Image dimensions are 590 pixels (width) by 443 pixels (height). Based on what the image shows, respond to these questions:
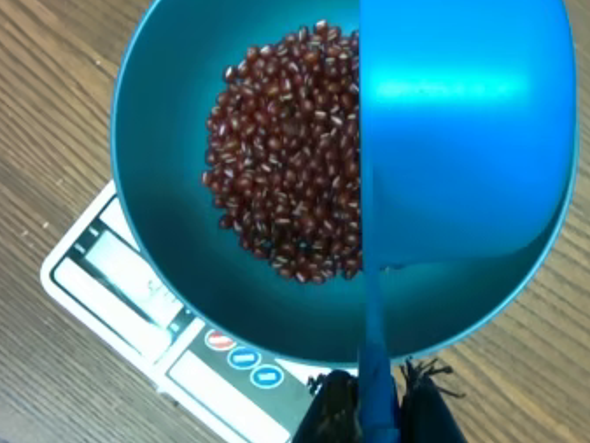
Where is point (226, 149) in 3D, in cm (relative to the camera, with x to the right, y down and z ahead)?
(-2.8, -3.2, 25.7)

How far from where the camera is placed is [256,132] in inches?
9.99

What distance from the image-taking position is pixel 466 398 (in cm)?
29.6

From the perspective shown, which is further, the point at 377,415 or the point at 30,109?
the point at 30,109

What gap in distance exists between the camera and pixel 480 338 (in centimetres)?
29.7

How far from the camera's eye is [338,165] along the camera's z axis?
9.84 inches

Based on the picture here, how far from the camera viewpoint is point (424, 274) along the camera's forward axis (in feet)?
0.830

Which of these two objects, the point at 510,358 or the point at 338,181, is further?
the point at 510,358

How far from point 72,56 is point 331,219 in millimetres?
169

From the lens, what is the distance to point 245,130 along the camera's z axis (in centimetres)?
25.5

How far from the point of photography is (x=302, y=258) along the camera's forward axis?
257 mm

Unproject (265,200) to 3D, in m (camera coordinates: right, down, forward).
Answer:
(-0.012, -0.009, 0.254)

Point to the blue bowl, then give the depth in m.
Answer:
(165, 93), 0.235 m

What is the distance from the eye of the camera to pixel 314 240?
10.03 inches

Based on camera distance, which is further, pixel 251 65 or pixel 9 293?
pixel 9 293

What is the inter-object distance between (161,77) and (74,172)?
0.358ft

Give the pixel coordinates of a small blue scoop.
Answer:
[463, 100]

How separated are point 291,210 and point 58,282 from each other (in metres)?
0.125

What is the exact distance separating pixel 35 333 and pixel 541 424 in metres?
0.267
